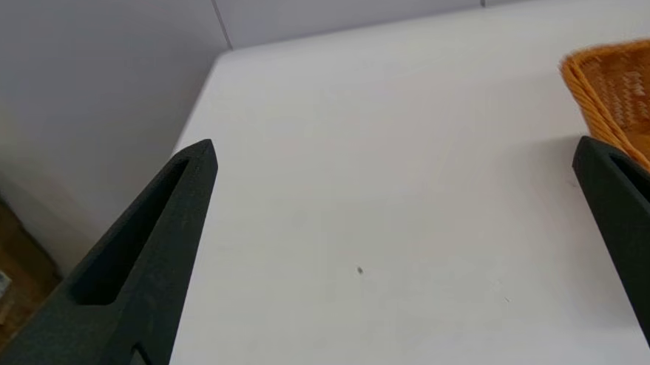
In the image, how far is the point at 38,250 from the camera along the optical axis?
1169mm

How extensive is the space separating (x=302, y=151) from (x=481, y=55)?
0.884ft

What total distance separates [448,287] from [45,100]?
76.7 centimetres

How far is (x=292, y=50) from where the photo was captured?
2.344 ft

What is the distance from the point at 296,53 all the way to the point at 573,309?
52.0 centimetres

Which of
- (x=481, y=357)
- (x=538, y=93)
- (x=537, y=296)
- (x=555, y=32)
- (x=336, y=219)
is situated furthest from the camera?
(x=555, y=32)

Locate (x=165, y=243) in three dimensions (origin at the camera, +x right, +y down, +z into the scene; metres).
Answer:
(-0.029, 0.011, 0.091)

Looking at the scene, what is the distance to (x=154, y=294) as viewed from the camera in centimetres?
8.6

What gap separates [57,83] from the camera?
810 millimetres

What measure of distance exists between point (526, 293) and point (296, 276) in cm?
17.9

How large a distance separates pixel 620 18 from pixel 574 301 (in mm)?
463

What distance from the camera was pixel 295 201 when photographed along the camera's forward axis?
46.2cm

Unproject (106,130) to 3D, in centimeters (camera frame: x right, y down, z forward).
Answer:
(-38.1, -9.2, 87.1)

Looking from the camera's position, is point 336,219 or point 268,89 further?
point 268,89

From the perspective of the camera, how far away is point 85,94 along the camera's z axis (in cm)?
82.1

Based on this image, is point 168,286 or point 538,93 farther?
point 538,93

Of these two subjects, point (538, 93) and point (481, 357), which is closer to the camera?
point (481, 357)

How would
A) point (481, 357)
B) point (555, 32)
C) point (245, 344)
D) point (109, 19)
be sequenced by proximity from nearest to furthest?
point (481, 357), point (245, 344), point (555, 32), point (109, 19)

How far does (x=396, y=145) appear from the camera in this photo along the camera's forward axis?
49.4cm

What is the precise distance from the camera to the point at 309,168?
0.50 meters

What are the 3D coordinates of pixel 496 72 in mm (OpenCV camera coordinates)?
(208, -134, 558)

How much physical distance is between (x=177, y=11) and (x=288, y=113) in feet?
0.91

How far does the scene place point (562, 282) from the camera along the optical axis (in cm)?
33.4
